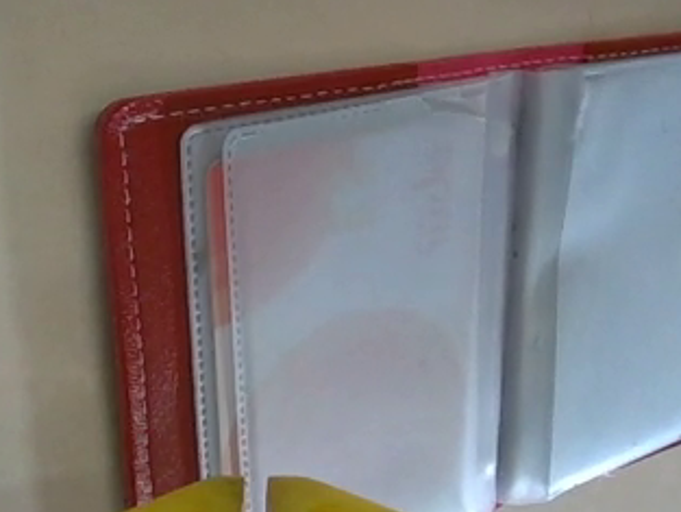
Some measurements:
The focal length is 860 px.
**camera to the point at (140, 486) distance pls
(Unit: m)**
0.141 m

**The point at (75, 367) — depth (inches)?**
5.2 in

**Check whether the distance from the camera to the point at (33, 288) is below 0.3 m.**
Yes

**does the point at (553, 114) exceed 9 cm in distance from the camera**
Yes

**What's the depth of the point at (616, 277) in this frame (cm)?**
18.6 cm

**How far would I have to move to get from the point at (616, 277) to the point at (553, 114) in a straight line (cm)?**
4.2 cm

